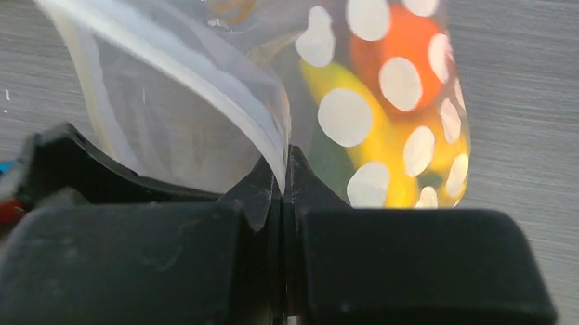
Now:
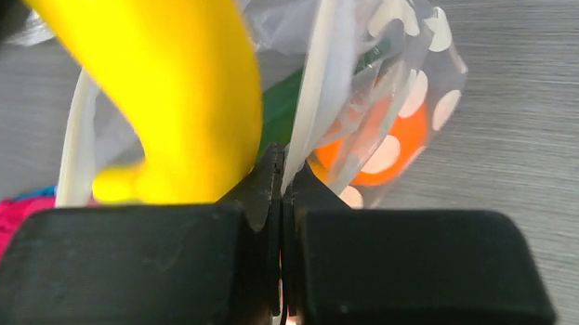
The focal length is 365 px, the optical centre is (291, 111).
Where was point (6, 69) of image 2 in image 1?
out of view
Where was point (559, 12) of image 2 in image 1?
[482, 46]
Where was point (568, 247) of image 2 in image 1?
hidden
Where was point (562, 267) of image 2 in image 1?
hidden
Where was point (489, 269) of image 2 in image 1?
on the gripper
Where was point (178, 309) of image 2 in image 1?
on the gripper
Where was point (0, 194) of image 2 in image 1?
out of view
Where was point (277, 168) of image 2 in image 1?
on the gripper
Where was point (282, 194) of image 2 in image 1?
on the gripper
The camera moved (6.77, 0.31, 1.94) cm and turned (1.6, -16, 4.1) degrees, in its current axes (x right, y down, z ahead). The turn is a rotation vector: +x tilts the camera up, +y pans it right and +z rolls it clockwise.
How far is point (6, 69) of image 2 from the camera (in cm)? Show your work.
Match in image 1: out of view, so can't triangulate
Depth by eye ≈ 48.7 cm
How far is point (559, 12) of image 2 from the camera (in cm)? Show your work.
Match in image 1: (482, 46)
Lens distortion: small
With the camera's turn undone = (482, 46) rotated by (-1.6, 16, -4.1) degrees = (630, 23)
Shift in x = 630 - 559 = 71 px
Pixels from centre = 630 - 291 = 339 px
Depth = (focal length · move right - pixels from centre · move ahead) / shift = (365 · 6.77 - 339 · 1.94) / 71 = (2471.05 - 657.66) / 71 = 1813.39 / 71 = 25.5 cm
